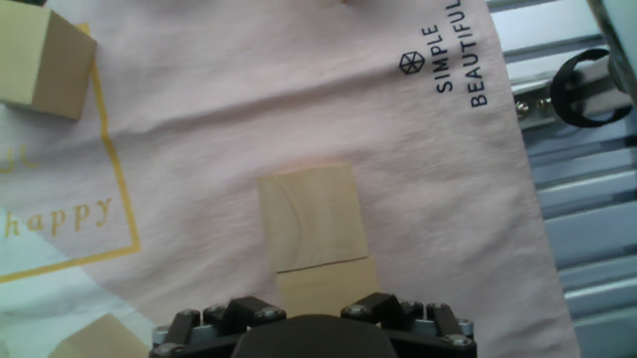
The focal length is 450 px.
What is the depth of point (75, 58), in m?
0.310
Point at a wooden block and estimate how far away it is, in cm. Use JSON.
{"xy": [311, 209], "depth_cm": 27.3}
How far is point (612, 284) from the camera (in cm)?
33.2
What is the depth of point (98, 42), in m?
0.332
